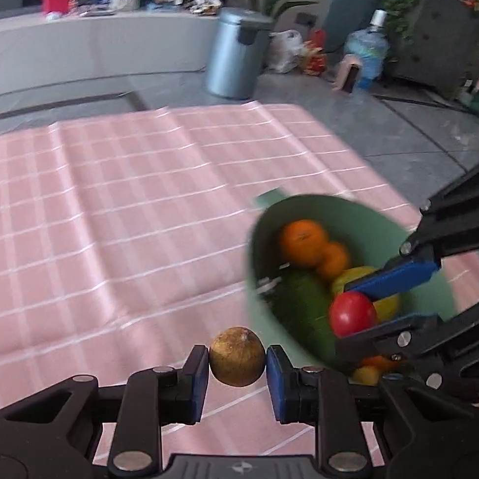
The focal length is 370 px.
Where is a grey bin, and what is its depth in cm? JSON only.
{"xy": [234, 53], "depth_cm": 137.4}
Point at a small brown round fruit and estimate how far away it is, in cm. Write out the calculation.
Position in the image: (237, 356)
Edges: (237, 326), (237, 387)
Span in pixels = 387 - 326 = 61 px
Actual span ≈ 2.6 cm
Depth = focal length · actual span / span in pixels = 370 · 2.6 / 61 = 15.8 cm
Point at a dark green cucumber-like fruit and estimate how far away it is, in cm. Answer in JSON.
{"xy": [303, 307], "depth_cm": 28.7}
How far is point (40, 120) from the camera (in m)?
1.154
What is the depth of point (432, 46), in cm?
222.1
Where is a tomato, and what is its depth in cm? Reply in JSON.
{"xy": [353, 314], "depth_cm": 17.4}
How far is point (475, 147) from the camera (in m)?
2.157
